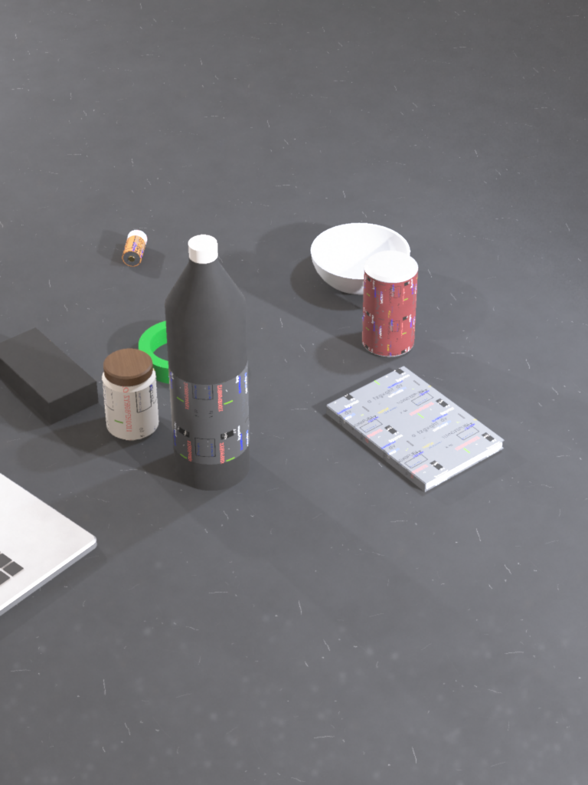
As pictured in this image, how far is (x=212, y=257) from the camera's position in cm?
181.7

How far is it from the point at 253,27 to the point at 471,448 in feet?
3.683

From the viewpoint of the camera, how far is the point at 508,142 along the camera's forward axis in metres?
2.580

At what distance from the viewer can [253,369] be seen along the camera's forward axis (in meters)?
2.155

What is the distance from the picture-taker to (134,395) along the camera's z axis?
1999mm

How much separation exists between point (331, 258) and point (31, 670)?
2.579 ft

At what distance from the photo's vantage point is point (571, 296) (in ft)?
7.460

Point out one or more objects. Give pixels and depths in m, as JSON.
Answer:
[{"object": "can", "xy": [389, 303], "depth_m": 2.116}, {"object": "jar", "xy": [130, 394], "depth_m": 1.998}]

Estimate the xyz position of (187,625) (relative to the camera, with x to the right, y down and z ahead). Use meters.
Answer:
(-0.112, 0.244, 1.815)

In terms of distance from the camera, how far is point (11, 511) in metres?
1.935

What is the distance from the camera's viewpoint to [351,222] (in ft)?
7.916

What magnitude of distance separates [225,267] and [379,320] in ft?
0.941

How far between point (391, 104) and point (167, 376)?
2.481ft

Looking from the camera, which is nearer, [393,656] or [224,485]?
[393,656]

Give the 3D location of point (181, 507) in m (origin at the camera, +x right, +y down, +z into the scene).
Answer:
(-0.128, 0.130, 1.958)

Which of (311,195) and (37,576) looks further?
(311,195)

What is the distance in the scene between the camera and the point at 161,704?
5.677ft

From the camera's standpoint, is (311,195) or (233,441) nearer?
(233,441)
